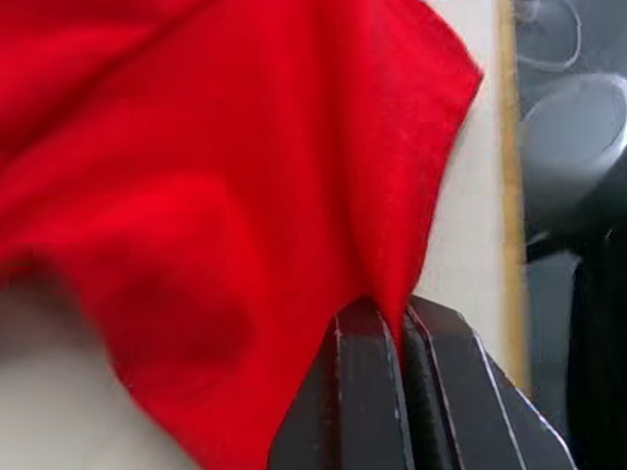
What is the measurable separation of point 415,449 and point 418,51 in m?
0.11

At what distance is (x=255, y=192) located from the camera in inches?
4.82

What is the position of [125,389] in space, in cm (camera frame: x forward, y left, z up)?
(10.7, 3.4, -2.8)

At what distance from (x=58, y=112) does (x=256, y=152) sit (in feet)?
0.14

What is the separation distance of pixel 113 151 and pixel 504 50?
0.11m

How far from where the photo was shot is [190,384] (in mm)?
104

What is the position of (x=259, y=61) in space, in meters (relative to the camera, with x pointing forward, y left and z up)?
(0.140, 0.012, 0.040)

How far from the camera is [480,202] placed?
0.14m

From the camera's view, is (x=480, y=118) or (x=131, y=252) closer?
(x=131, y=252)

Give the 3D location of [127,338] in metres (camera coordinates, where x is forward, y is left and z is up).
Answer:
(0.106, 0.033, -0.019)

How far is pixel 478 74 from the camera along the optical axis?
160 mm

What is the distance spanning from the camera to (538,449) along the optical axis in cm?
6.1

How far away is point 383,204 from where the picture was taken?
10.3cm

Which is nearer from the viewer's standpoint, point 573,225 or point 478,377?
point 478,377

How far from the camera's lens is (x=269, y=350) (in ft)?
0.34

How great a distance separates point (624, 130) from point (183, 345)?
0.31 meters

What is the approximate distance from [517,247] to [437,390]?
0.270 ft

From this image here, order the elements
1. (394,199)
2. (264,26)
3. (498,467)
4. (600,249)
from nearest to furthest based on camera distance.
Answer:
(498,467) → (394,199) → (264,26) → (600,249)

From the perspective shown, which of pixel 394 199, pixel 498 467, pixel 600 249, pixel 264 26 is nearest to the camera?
pixel 498 467

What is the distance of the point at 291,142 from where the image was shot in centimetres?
12.6

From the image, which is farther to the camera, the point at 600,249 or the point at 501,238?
the point at 600,249

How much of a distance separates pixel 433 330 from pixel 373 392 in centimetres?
1.2

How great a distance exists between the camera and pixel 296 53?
0.14 metres
